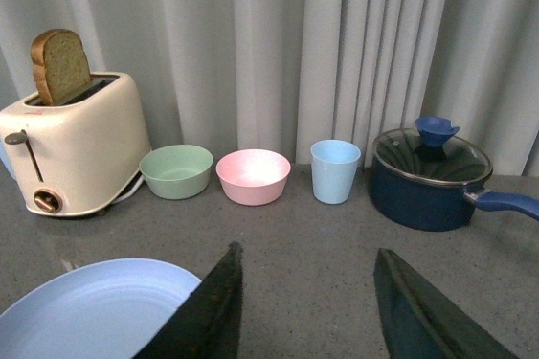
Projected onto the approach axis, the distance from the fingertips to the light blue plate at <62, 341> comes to 16.2 cm.
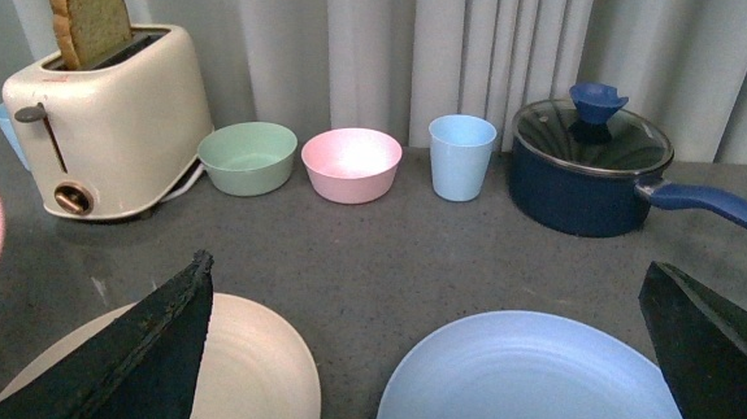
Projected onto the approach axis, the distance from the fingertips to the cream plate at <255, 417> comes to 14.6 cm.
